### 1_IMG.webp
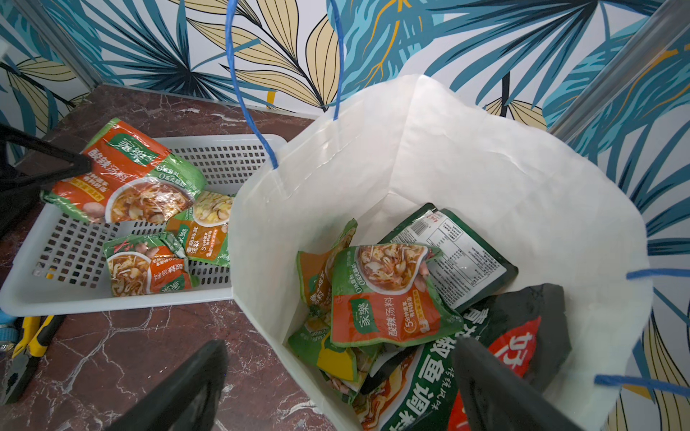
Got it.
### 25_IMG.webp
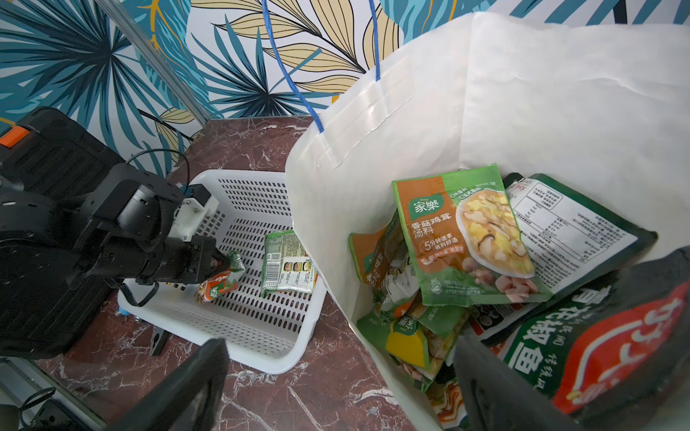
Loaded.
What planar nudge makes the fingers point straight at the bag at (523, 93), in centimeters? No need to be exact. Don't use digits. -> right by eighteen centimetres / up by eight centimetres
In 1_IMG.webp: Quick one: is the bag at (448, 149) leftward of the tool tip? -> no
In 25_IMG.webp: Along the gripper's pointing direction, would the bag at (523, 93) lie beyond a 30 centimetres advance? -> no
